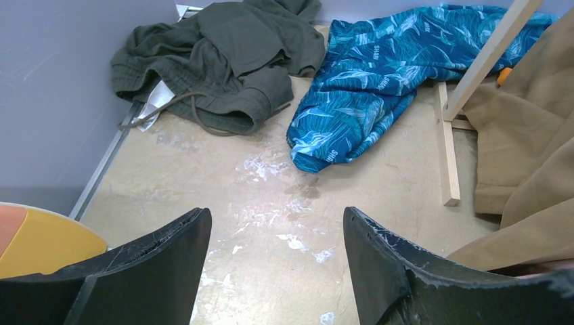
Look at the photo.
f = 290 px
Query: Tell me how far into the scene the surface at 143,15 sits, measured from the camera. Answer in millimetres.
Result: ~543 millimetres
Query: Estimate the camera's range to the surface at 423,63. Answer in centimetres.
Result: ~44.4 centimetres
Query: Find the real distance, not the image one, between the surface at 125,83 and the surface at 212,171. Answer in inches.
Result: ~8.6 inches
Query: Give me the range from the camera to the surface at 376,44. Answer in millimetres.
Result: ~473 millimetres
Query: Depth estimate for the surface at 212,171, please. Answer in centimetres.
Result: ~41.6 centimetres
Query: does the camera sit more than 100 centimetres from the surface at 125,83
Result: nope
